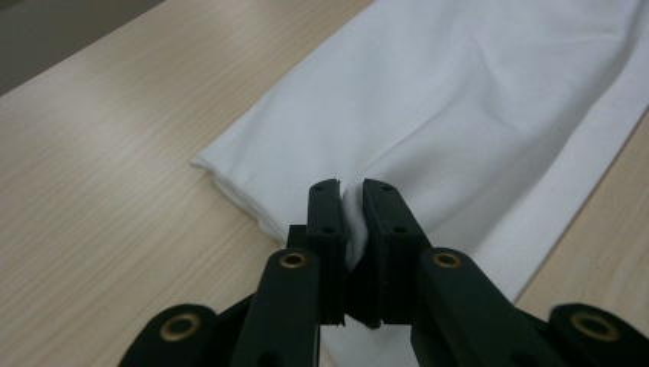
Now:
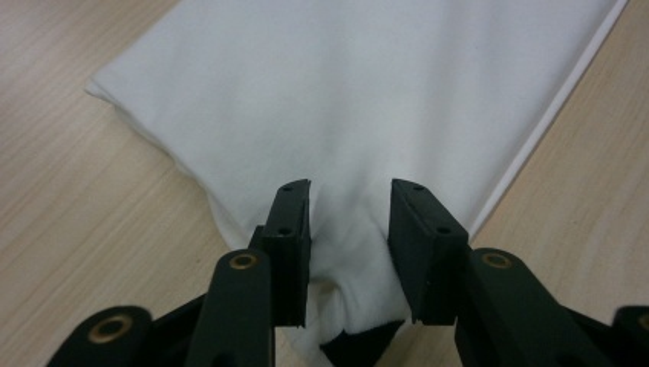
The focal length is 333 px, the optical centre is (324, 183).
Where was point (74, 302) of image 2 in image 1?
hidden
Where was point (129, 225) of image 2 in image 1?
[212, 269]
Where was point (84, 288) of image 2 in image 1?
hidden
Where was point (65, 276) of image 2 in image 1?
[160, 309]
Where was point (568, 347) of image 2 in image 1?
on the gripper
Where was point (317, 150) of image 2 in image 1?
hidden
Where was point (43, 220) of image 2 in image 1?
[145, 265]
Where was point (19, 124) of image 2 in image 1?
[128, 191]
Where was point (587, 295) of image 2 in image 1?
hidden
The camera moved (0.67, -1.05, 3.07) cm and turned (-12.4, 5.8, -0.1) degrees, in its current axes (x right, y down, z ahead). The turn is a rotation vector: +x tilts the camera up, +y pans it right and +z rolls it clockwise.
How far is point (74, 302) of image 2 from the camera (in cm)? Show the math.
Match in image 1: hidden, so can't triangulate
Estimated depth ≈ 12.5 cm
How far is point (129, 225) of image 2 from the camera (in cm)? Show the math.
Match in image 1: (212, 269)
Lens distortion: small
With the camera's turn undone = (212, 269) rotated by (12.4, -5.8, 0.1) degrees = (177, 197)
Parallax in x = 177 − 129 = 48 px
Pixels from centre = 177 − 324 = -147 px
Depth = (focal length × move right − pixels from centre × move ahead) ÷ parallax = (333 × 0.67 − (-147) × 3.07) ÷ 48 = (223.11 − (-451.29)) ÷ 48 = 674.4 ÷ 48 = 14.0 cm
